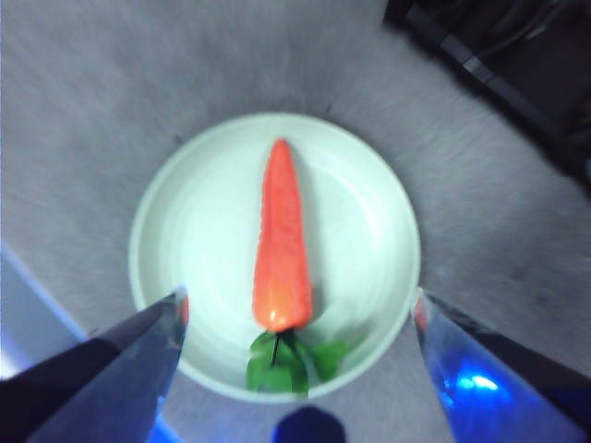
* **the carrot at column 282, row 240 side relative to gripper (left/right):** left
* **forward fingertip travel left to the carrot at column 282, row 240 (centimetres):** 13.9
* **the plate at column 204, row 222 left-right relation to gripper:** left
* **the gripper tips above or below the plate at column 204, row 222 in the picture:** below
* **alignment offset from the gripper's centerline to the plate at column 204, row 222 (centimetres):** left by 7.4 / down by 4.3
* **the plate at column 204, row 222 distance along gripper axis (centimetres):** 17.7
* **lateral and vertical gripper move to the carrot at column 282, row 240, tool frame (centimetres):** left by 1.3 / down by 4.1
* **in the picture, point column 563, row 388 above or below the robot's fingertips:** below
